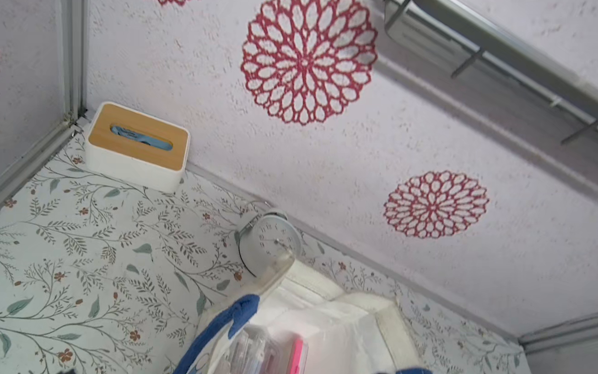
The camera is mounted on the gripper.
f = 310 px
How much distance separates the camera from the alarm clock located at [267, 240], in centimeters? 56 cm
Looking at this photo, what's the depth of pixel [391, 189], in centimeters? 66 cm
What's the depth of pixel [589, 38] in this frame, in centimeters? 50 cm
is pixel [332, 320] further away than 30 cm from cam Yep
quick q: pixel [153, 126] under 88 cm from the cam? Yep
